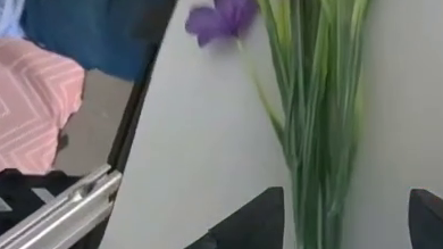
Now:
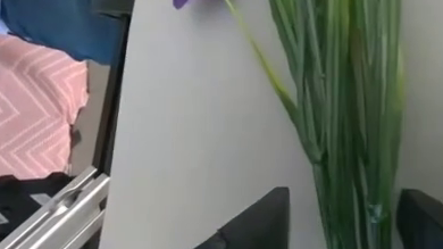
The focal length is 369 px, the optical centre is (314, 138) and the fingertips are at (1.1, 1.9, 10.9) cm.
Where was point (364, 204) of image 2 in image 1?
[325, 201]
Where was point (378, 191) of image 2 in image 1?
[335, 192]
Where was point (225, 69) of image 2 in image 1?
[231, 96]
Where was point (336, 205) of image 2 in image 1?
[305, 201]
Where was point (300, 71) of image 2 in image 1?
[289, 105]
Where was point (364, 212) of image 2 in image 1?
[325, 207]
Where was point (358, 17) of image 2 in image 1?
[332, 73]
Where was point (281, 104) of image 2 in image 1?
[271, 126]
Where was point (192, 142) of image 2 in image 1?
[197, 150]
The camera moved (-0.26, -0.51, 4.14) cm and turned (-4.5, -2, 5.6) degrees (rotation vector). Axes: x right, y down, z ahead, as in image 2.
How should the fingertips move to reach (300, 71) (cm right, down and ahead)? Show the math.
Match in image 1: (289, 105)
Lens distortion: small
Corrected for the turn = (289, 105) rotated by (4.5, 2, -5.6) degrees = (297, 78)
Disparity in y = 78 - 71 = 7 px, too small to triangulate
Estimated depth ≈ 11.4 cm
Right of the camera = (x - centre x) · depth / focal length = (300 - 314) · 11.4 / 369 = -0.4 cm
Down from the camera = (y - centre y) · depth / focal length = (71 - 138) · 11.4 / 369 = -2.1 cm
From the fingertips = (right, down, depth) - fingertips = (-0.4, -2.1, 11.4) - (1.1, 1.9, 10.9) = (-1.5, -4.0, 0.5) cm
If I closed now, would that point be between the fingertips? no
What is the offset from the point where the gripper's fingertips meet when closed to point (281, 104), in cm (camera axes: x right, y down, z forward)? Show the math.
Match in image 1: (271, 126)
Lens distortion: small
Corrected for the turn = (271, 126) rotated by (4.5, 2, -5.6) degrees = (281, 101)
Disparity in y = 101 - 104 = -3 px, too small to triangulate
Estimated depth ≈ 13.0 cm
Right of the camera = (x - centre x) · depth / focal length = (281 - 314) · 13.0 / 369 = -1.2 cm
Down from the camera = (y - centre y) · depth / focal length = (104 - 138) · 13.0 / 369 = -1.2 cm
From the fingertips = (right, down, depth) - fingertips = (-1.2, -1.2, 13.0) - (1.1, 1.9, 10.9) = (-2.3, -3.1, 2.1) cm
If I closed now, would that point be between the fingertips? no
